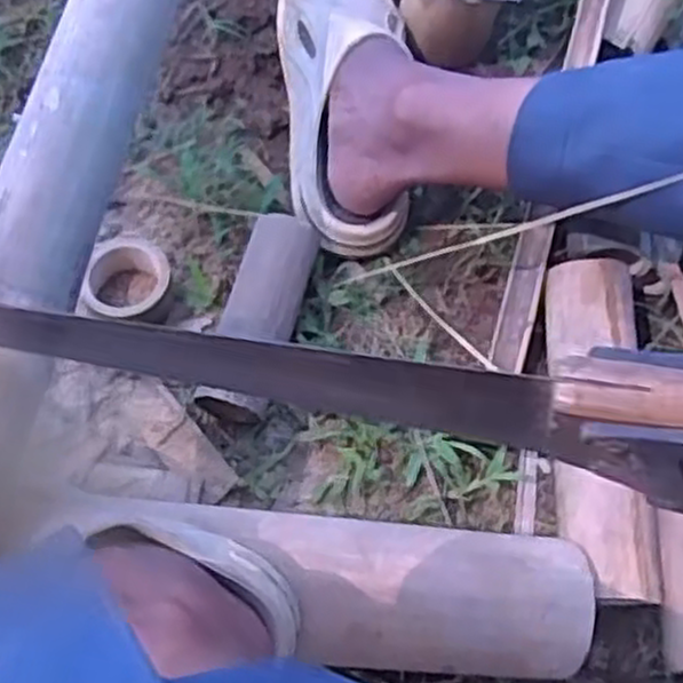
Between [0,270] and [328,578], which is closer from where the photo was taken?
[0,270]

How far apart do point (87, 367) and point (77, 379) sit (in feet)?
0.037

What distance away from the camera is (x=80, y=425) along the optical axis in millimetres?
623

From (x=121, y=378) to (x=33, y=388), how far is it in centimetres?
22.7

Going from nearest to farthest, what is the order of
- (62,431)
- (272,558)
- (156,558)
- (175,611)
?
(175,611)
(156,558)
(272,558)
(62,431)

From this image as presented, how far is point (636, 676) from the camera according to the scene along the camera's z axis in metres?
0.627

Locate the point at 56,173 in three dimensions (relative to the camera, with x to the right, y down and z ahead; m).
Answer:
(-0.142, -0.084, 0.440)

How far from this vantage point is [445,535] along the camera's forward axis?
56.8 centimetres

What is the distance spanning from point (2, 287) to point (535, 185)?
0.346 metres

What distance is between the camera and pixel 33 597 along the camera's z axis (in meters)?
0.241

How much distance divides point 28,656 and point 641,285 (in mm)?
592

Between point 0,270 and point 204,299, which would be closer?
point 0,270

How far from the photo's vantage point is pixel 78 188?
1.481ft

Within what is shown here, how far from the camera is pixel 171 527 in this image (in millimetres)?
473

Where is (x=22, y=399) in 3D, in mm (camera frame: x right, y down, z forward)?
(-148, 27, 414)

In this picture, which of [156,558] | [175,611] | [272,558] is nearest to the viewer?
[175,611]

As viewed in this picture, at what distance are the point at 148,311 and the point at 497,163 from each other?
0.875 feet

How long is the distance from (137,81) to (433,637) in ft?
1.206

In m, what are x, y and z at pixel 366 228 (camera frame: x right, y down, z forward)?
(0.019, -0.086, 0.675)

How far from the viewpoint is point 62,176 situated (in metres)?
0.443

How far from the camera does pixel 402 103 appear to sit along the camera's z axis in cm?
61.8

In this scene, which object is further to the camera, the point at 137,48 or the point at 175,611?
the point at 137,48

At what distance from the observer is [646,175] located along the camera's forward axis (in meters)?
0.539
